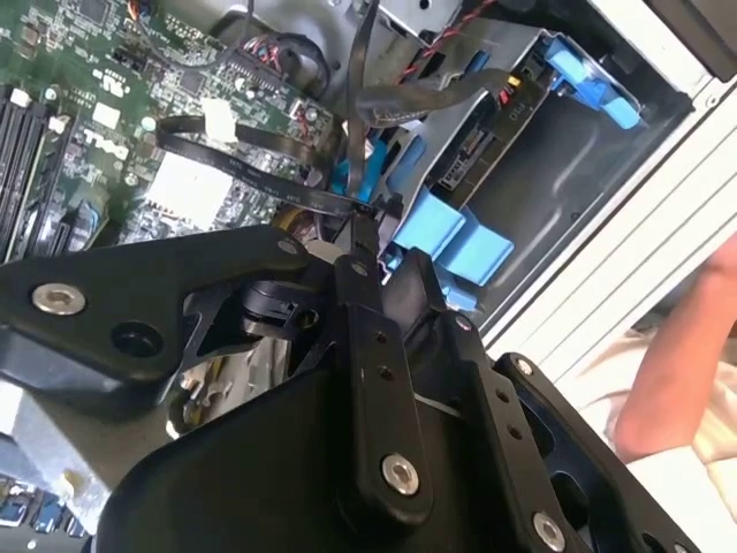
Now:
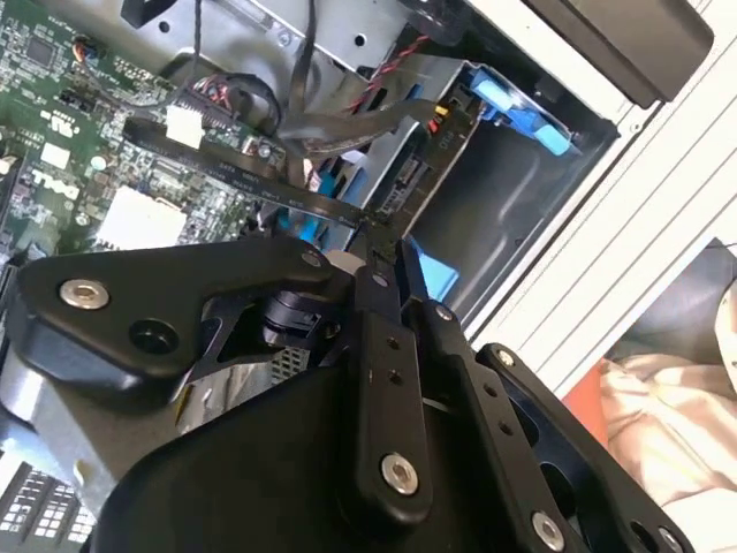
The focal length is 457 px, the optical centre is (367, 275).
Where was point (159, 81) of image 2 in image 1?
[209, 40]
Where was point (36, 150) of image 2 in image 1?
[88, 109]
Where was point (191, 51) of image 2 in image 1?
[243, 9]
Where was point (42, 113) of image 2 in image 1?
[94, 72]
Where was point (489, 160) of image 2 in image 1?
[544, 130]
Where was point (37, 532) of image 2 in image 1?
hidden
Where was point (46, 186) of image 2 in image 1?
[97, 145]
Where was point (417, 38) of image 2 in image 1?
[483, 1]
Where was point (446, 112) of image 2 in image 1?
[518, 83]
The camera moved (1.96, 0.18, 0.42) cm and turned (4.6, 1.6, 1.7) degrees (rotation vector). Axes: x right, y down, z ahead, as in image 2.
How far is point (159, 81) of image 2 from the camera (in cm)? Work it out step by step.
Match in image 1: (209, 40)
Lens distortion: small
Corrected for the turn = (209, 40) rotated by (-4.6, -1.6, -1.7) degrees = (194, 87)
Disparity in x = 194 - 159 = 35 px
Pixels from centre = 194 - 367 = -173 px
Depth = (focal length · move right - pixels from centre · move ahead) / disparity = (457 · 1.96 - (-173) · 0.42) / 35 = (895.72 - (-72.66)) / 35 = 968.38 / 35 = 27.7 cm
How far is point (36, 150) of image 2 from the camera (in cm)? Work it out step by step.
Match in image 1: (88, 109)
Lens distortion: small
Corrected for the turn = (88, 109) rotated by (-4.6, -1.6, -1.7) degrees = (73, 155)
Disparity in x = 73 - 36 = 37 px
Pixels from centre = 73 - 367 = -294 px
Depth = (focal length · move right - pixels from centre · move ahead) / disparity = (457 · 1.96 - (-294) · 0.42) / 37 = (895.72 - (-123.48)) / 37 = 1019.2 / 37 = 27.5 cm
